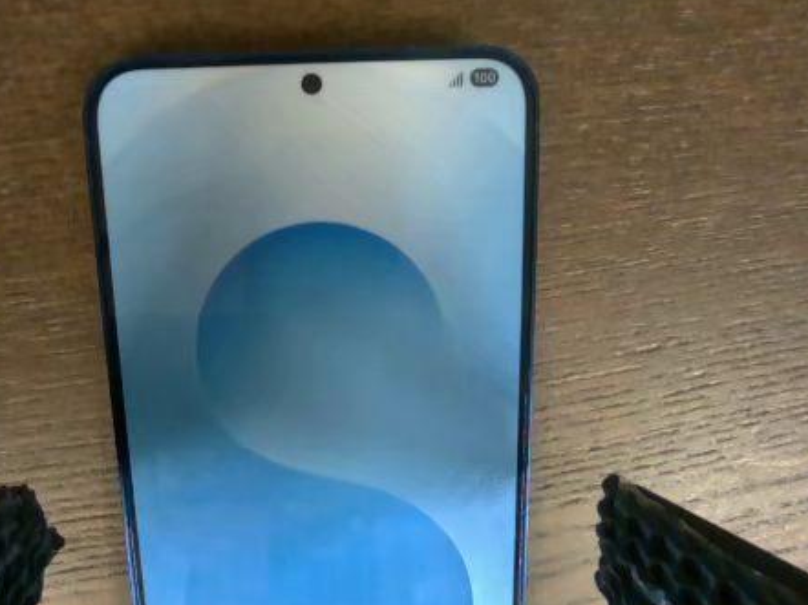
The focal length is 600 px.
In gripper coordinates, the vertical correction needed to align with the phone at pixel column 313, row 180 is 5 cm up.
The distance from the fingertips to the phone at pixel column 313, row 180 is 6 cm.
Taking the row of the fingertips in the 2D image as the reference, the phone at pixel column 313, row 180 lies above it.
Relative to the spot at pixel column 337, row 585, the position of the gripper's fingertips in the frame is higher.
